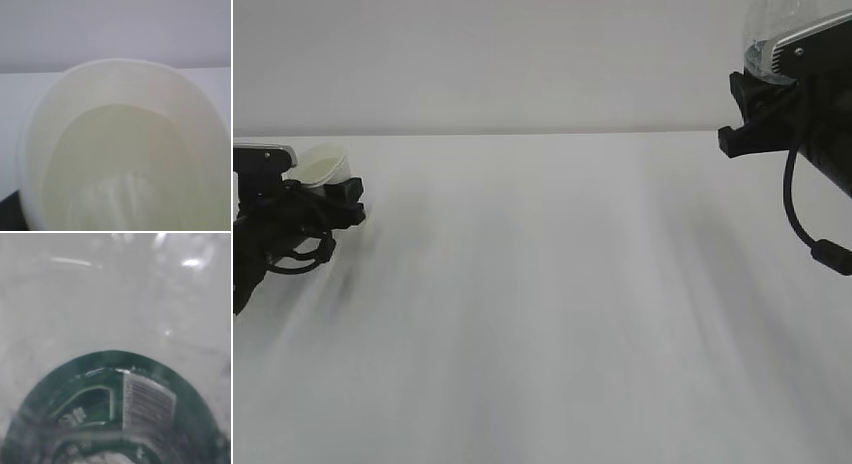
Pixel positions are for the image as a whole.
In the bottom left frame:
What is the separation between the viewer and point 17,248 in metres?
0.407

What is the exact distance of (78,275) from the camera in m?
0.362

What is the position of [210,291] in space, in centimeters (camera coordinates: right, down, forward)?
(11.9, -7.3, 40.5)

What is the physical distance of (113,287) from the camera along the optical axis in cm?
36.4

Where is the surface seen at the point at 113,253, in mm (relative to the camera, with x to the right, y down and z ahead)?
(-3, -122, 413)

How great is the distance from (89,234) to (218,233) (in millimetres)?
157

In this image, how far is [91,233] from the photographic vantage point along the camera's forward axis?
0.404 m

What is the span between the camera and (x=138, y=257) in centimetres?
40.5

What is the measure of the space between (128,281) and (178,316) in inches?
2.79

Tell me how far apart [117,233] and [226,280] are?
149 mm

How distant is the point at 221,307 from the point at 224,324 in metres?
0.022

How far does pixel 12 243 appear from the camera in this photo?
15.92 inches

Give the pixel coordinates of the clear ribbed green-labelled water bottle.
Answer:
[113,398]

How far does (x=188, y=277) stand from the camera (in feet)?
1.326

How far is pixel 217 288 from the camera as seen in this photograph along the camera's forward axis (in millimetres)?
402
